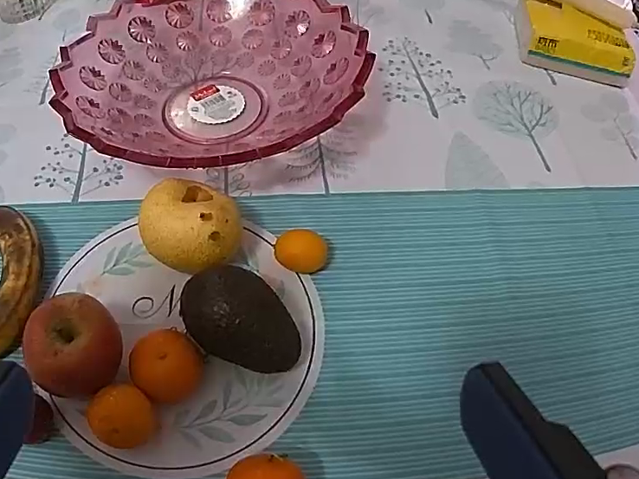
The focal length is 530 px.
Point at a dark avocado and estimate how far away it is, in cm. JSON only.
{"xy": [237, 319], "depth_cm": 31.4}
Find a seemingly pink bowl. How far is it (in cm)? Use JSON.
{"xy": [203, 72], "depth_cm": 51.8}
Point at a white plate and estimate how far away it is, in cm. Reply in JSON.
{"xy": [237, 412], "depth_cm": 31.8}
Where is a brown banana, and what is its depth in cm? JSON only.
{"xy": [7, 229], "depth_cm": 38.0}
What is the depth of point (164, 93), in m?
0.501
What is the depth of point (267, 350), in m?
0.312
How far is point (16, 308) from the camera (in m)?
0.342
